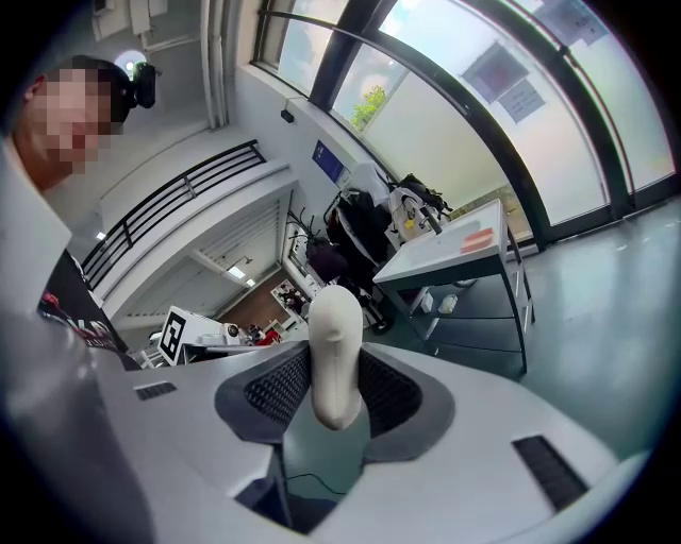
Need to know the nearer one: the surface at column 387, row 169 or the surface at column 214, row 214. Tell me briefly. -> The surface at column 387, row 169.
Taking the surface at column 455, row 349 as the closer one, how much farther is the surface at column 348, row 182 (meters)? Tell me briefly. -> Roughly 0.58 metres.
is the surface at column 255, row 176 more distant from the lens than the surface at column 293, row 121
Write 1 for yes and 0 for no. -> 1
Estimate depth: the surface at column 251, row 303. [meters] Tell me briefly. -> Estimated at 4.91 metres.
